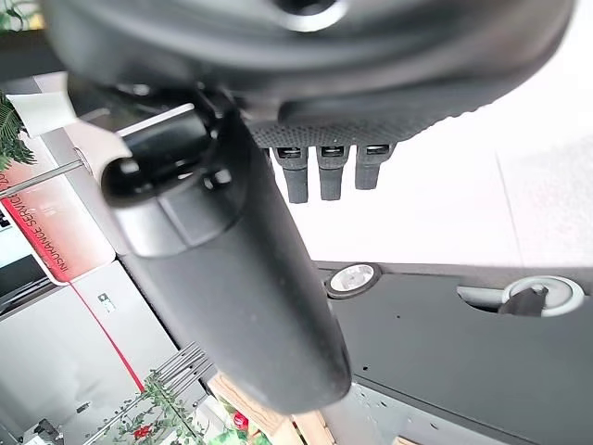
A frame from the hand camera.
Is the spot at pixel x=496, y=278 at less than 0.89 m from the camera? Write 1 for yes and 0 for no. 1
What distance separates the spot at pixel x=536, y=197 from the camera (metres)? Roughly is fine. 0.55 m
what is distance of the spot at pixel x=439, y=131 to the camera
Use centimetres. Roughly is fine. 60 cm
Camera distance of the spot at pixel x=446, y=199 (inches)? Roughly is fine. 26 in
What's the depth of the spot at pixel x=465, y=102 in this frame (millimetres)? 54 mm
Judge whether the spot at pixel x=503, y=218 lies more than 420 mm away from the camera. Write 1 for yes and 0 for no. 1
